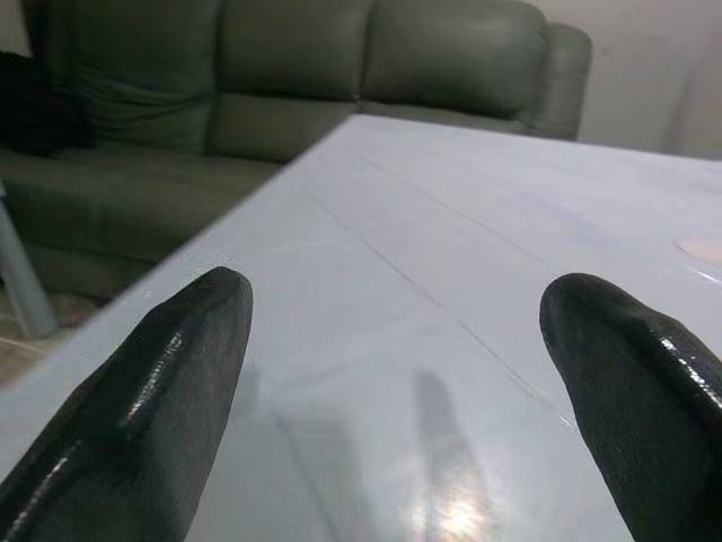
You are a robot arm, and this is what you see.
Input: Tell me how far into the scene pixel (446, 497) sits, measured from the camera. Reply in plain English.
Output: The estimated depth of pixel (446, 497) from the camera is 146 mm.
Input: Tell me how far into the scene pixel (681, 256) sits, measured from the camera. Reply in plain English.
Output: The estimated depth of pixel (681, 256) from the camera is 341 mm.
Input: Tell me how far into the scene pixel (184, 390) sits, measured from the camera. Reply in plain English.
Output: The estimated depth of pixel (184, 390) from the camera is 67 mm.
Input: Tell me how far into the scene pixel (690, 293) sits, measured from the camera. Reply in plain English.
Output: The estimated depth of pixel (690, 293) from the camera is 289 mm.
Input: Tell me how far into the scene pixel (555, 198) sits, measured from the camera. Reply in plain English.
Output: The estimated depth of pixel (555, 198) from the camera is 445 mm.
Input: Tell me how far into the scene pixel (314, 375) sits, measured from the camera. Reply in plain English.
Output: The estimated depth of pixel (314, 375) from the camera is 190 mm.
